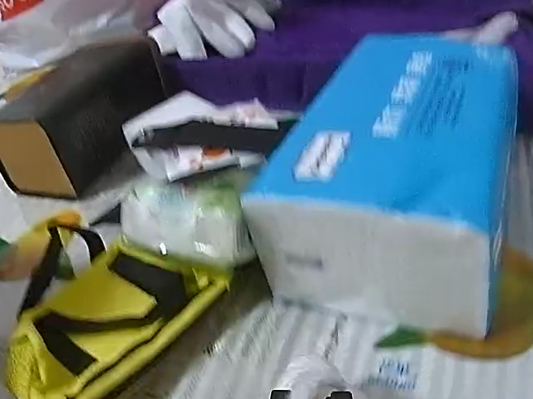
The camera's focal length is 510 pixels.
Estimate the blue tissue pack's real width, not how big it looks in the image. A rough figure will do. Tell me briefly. The blue tissue pack: about 86 mm.
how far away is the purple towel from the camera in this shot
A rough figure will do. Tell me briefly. About 452 mm.
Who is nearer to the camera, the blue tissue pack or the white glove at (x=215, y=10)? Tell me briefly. I'd say the blue tissue pack.
